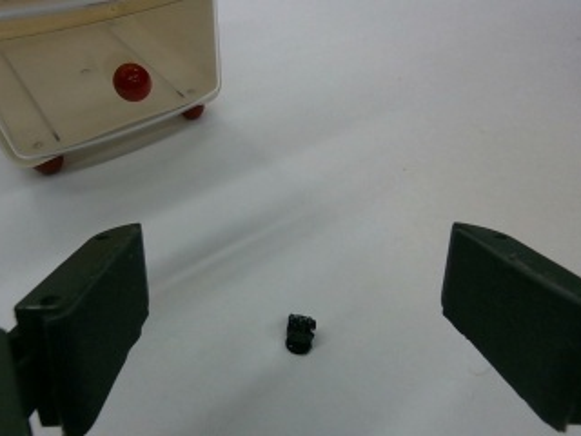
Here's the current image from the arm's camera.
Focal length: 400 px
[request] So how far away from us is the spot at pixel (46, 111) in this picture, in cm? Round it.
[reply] That's 22 centimetres.
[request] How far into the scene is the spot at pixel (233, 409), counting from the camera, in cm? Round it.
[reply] Close to 15 centimetres.
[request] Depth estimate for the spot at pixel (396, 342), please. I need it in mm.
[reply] Close to 170 millimetres.
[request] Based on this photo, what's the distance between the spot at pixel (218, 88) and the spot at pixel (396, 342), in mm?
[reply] It comes to 177 millimetres.
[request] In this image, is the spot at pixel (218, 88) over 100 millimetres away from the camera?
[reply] yep
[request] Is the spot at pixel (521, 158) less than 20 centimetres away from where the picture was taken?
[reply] nope
